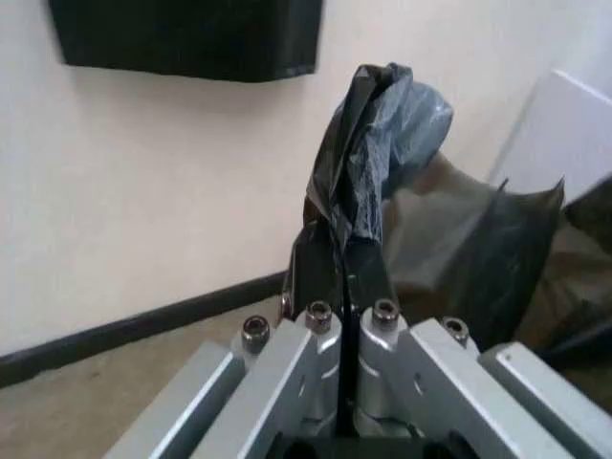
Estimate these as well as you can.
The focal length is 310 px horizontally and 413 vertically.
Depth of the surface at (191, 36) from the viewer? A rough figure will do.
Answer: Around 32 cm
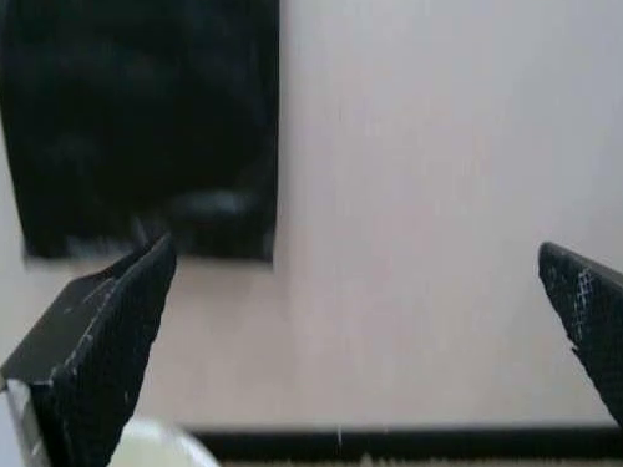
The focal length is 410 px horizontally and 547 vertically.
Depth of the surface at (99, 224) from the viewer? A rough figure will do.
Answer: Around 51 cm
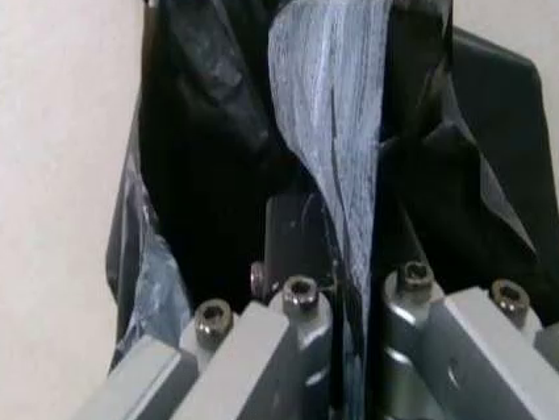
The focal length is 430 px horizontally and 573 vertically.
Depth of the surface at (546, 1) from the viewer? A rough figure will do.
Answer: Around 22 cm
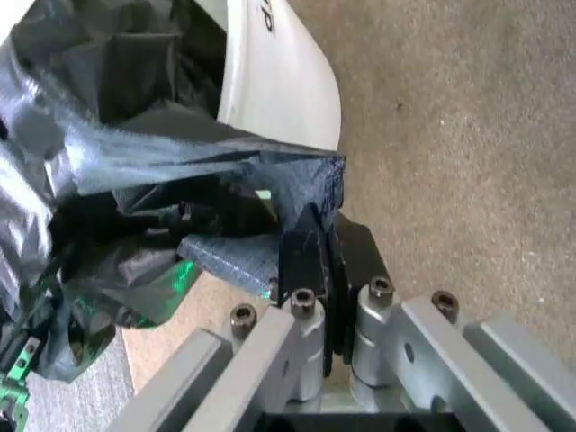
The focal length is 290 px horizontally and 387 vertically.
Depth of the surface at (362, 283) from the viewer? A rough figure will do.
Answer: Around 10 cm
